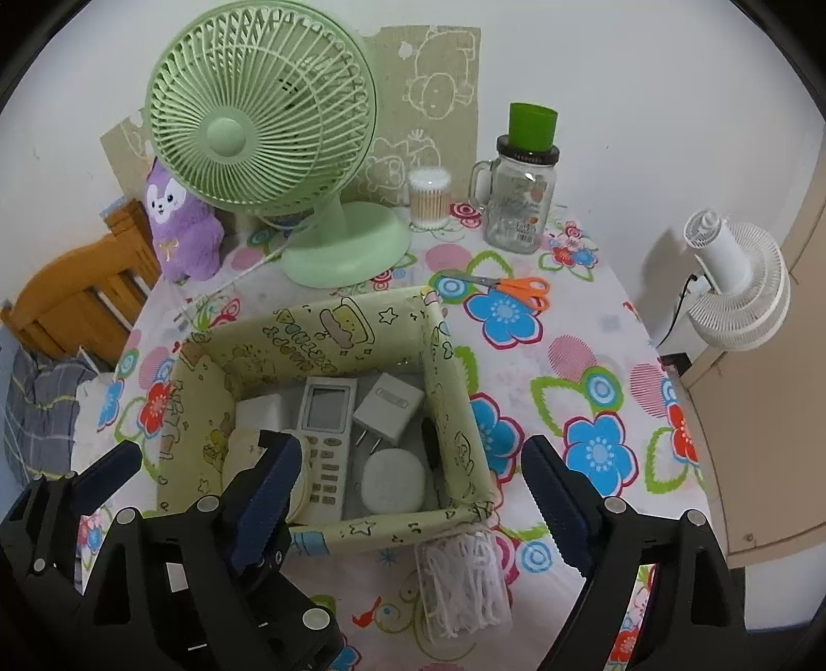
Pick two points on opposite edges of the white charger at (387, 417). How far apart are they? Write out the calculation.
Actual span ≈ 3.9 cm
Endpoints: (361, 403), (406, 427)
Span in the image = √((406 - 361)² + (427 - 403)²) = 51 px
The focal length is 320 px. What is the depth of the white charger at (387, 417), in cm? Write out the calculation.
Depth = focal length × actual span / span in the image = 320 × 3.9 / 51 = 24.5 cm
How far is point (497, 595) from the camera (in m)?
0.163
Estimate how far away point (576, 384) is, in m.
0.271
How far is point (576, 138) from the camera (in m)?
0.361
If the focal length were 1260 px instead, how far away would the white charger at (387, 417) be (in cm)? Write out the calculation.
Depth = focal length × actual span / span in the image = 1260 × 3.9 / 51 = 96.4 cm
